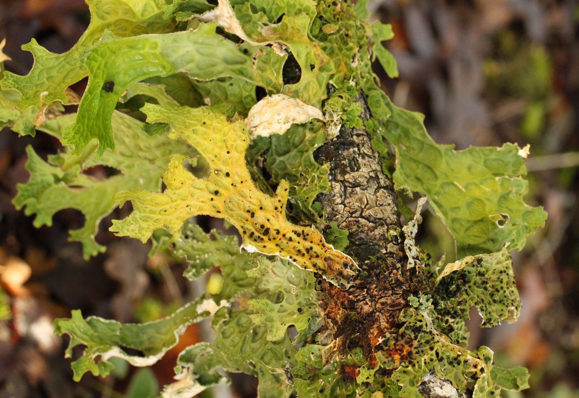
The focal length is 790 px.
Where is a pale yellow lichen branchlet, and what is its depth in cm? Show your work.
Position in the image: (225, 196)
Opposite edges: (143, 110), (352, 276)
Apparent span = √((352 - 143)² + (276 - 110)²) = 267 px
Actual span ≈ 7.2 cm
Depth = focal length × actual span / apparent span = 790 × 7.2 / 267 = 21.3 cm
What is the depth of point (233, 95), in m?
0.228
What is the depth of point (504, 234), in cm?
24.3
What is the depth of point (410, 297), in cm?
21.7
